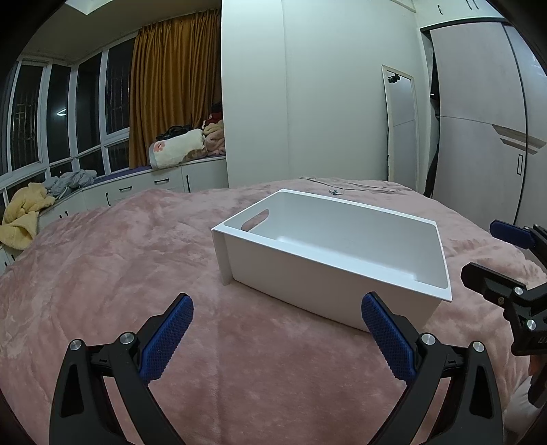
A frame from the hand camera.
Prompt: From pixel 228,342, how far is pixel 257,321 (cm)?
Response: 4.6 cm

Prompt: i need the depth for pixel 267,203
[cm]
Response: 36.5 cm

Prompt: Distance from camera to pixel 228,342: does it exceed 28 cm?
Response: No

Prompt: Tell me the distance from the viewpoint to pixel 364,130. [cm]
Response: 128.9 cm

